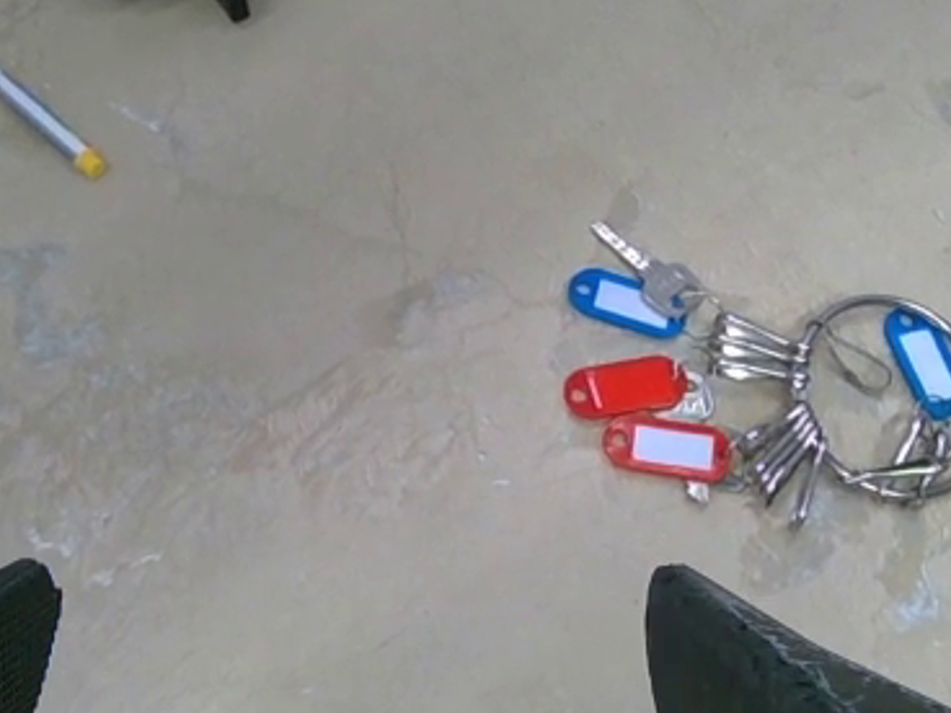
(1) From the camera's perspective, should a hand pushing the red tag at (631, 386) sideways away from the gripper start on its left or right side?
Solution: left
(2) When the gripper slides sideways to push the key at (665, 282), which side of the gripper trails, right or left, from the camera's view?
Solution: left
